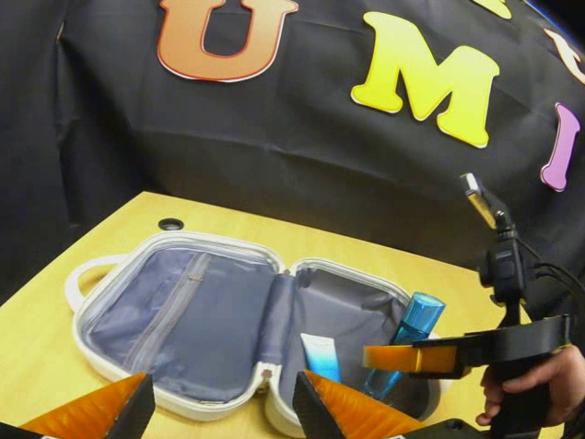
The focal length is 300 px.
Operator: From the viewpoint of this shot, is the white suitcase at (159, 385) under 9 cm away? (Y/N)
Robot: N
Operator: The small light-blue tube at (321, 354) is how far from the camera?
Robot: approx. 33.1 cm
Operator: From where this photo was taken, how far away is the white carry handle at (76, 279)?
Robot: approx. 26.2 cm
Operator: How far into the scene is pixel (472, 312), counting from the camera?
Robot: approx. 54.5 cm
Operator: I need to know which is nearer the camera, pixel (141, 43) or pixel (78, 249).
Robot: pixel (78, 249)
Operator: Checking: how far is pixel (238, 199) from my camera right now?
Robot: approx. 64.5 cm
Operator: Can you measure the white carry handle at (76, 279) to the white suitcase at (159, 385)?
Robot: approx. 17.8 cm
